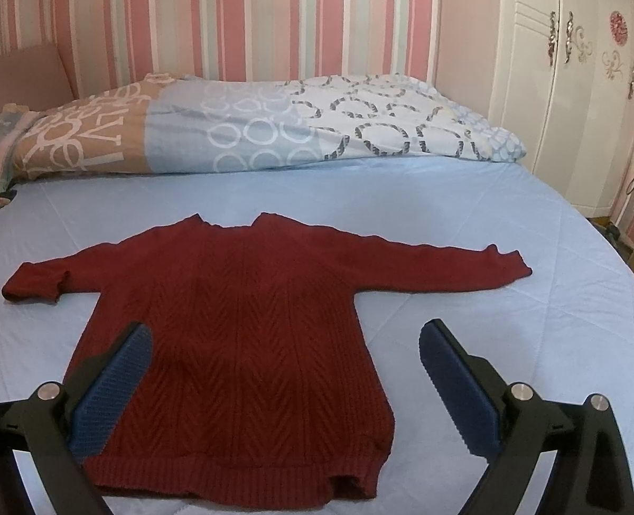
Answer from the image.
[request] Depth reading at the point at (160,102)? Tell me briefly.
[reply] The depth is 84.9 centimeters.
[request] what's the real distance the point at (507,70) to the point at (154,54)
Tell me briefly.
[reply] Close to 178.3 centimeters.
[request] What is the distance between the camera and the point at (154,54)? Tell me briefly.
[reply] The camera is 135.8 centimeters from the point at (154,54).
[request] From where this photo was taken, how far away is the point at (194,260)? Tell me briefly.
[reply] Roughly 54.3 centimeters.
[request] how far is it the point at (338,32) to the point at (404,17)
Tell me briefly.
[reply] 40.0 centimeters
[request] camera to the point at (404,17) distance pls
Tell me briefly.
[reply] Around 140.4 centimeters.
